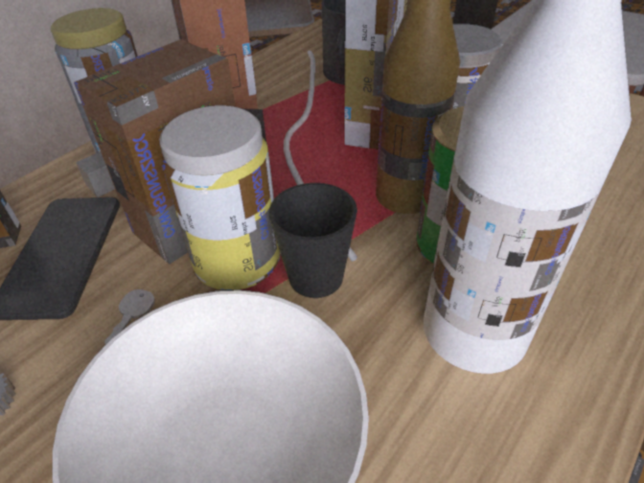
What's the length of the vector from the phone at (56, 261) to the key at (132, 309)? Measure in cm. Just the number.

9.8

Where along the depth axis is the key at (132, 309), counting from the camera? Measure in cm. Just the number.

40.1

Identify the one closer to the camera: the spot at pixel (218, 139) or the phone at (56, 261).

spot at pixel (218, 139)

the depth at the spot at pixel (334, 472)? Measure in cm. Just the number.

28.6

